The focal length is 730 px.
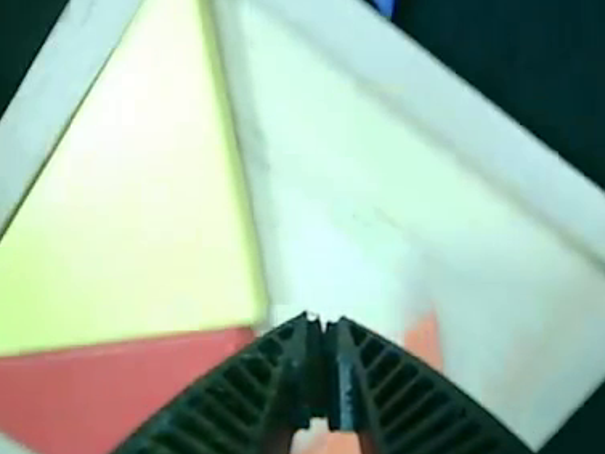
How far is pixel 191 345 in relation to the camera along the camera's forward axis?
14.8cm

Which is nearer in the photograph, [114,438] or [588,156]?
[588,156]

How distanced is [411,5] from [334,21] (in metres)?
0.015

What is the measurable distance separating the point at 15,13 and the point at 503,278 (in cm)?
10.4

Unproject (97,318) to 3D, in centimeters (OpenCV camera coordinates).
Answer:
(-4.0, 1.8, 14.8)

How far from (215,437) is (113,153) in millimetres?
64

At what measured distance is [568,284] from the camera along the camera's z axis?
13.9 centimetres

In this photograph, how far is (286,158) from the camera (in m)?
0.141

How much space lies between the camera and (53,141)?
139mm

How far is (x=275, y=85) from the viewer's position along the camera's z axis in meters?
0.137

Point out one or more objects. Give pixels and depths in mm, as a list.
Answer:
- wooden tray (50, 109): 138 mm

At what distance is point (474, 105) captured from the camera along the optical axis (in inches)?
5.11

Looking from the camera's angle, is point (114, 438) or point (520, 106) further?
point (114, 438)

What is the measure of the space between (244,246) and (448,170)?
42mm

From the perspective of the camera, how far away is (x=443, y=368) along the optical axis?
14.7cm

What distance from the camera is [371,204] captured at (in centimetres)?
14.1

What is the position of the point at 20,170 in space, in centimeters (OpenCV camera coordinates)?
(-5.2, -1.0, 14.1)
